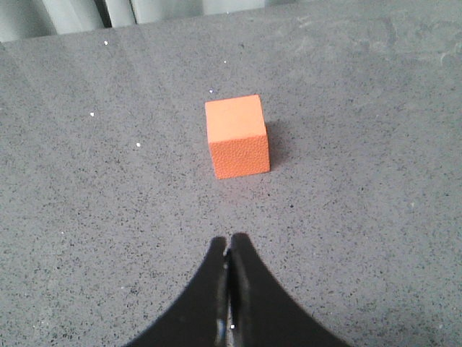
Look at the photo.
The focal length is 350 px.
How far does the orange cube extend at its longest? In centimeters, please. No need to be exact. 8 cm
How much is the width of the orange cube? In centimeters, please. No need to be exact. 6 cm
